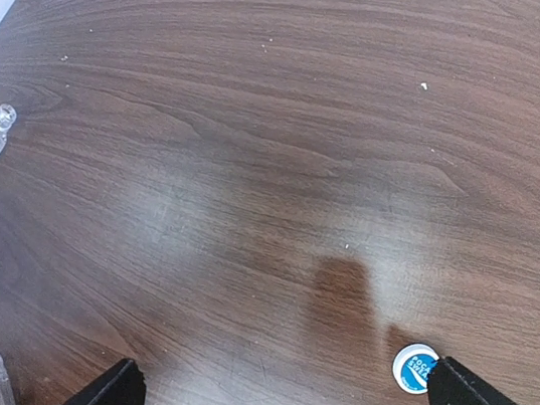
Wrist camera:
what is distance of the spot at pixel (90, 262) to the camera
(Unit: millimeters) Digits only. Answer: 270
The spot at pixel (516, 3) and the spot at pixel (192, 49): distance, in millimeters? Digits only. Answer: 318
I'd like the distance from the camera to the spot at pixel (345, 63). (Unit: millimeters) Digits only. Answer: 252
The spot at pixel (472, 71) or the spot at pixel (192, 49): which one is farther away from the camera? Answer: spot at pixel (192, 49)
